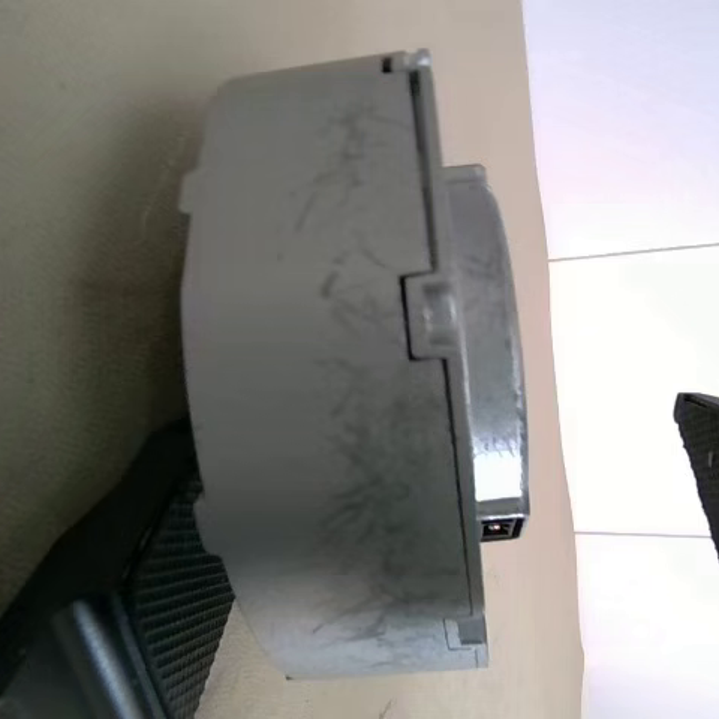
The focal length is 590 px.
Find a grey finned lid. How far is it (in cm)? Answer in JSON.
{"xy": [354, 370], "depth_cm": 6.2}
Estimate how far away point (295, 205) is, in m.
0.066
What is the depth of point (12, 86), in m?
0.072
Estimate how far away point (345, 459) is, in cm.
6.4
